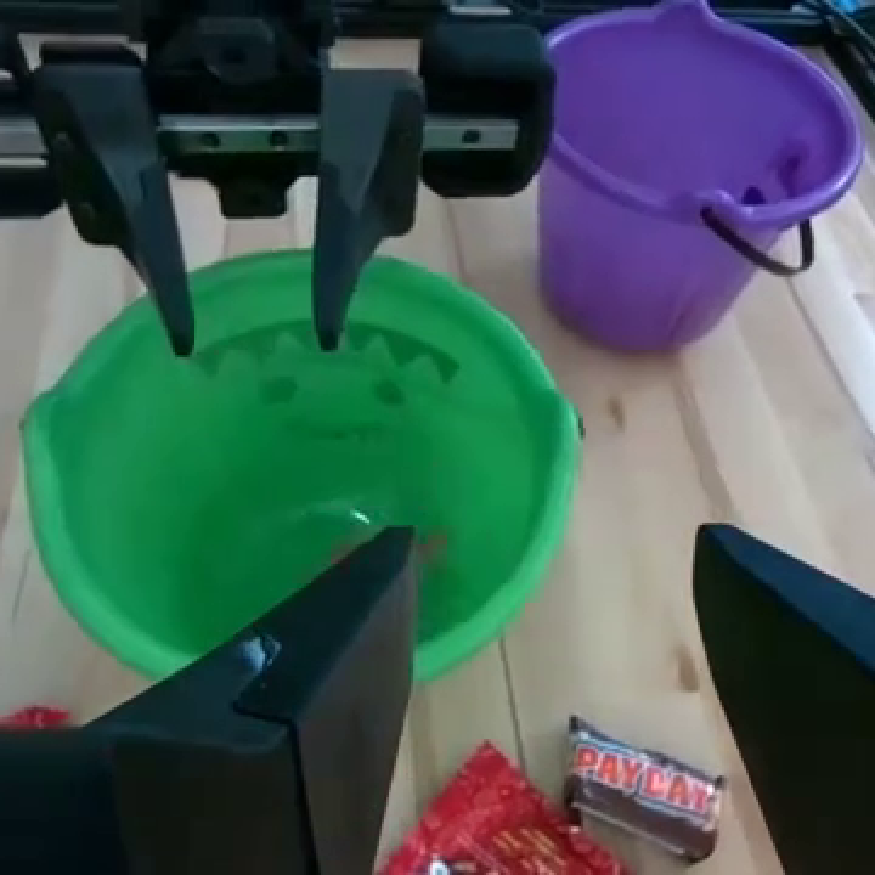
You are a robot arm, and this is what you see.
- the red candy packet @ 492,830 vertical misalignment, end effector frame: Down: 19.9 cm.
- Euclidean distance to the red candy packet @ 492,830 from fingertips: 24.4 cm.
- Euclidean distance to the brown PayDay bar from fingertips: 23.8 cm.
